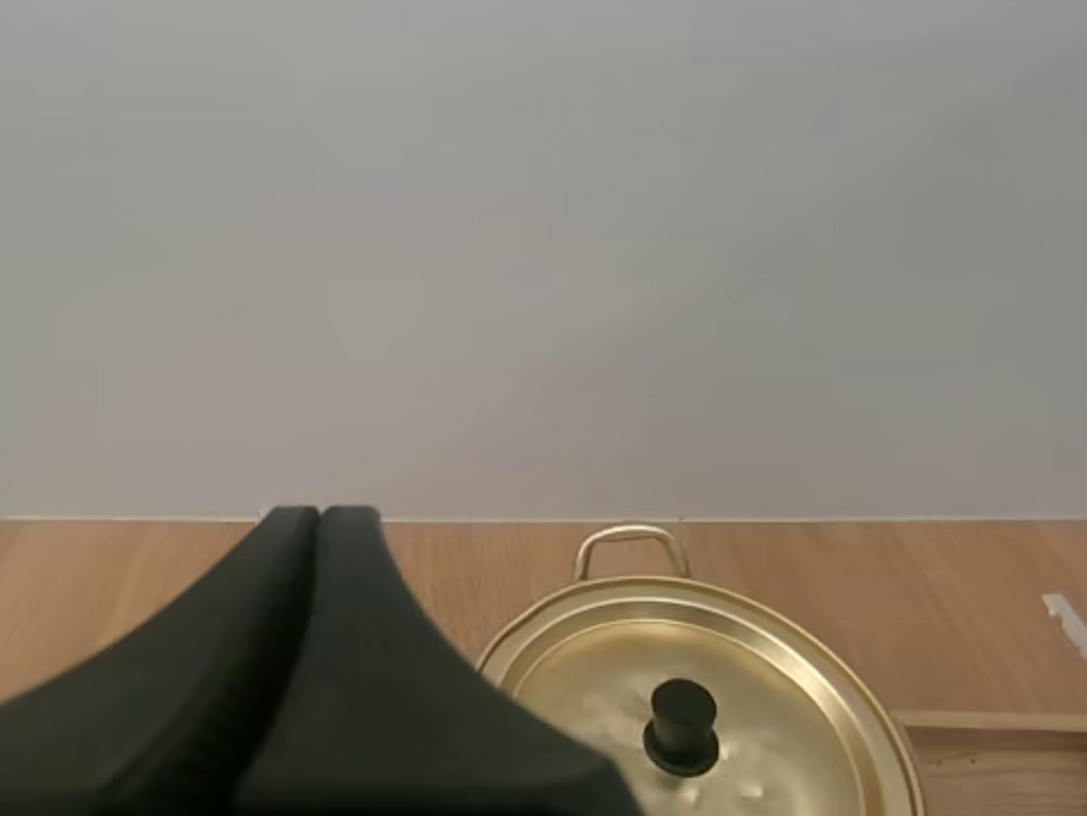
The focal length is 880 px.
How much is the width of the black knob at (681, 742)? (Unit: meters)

0.025 meters

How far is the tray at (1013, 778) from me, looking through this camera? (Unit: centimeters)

38.2 centimeters

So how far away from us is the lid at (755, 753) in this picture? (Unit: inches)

13.0 inches

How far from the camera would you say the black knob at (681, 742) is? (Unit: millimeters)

319 millimeters

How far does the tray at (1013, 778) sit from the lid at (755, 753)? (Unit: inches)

5.8 inches

